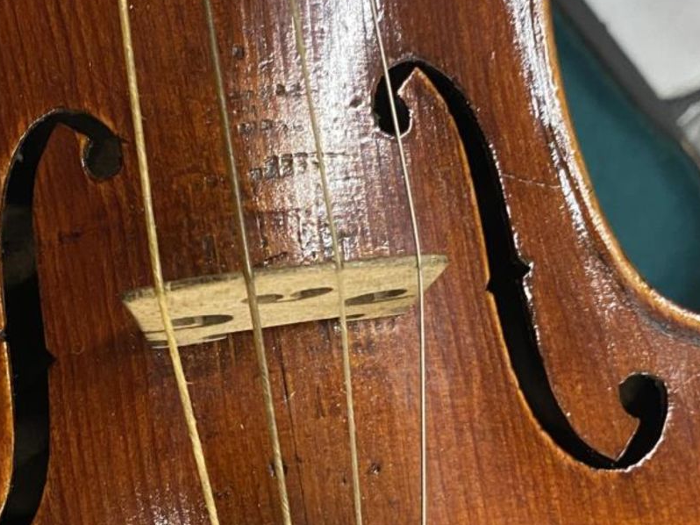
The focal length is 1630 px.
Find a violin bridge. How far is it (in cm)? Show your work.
Position in the image: (282, 297)
Edge pixels: (133, 314), (444, 270)
Size in pixels = sqrt((444 - 133)^2 + (314 - 270)^2) = 314 px
Real size ≈ 5.1 cm
Distance from the camera = focal length * real size / size in pixels = 1630 * 5.1 / 314 = 26.5 cm
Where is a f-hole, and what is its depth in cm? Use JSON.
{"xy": [21, 363], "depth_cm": 28.2}
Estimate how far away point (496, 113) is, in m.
0.291
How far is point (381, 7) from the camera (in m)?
0.288
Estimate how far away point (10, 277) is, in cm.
28.4
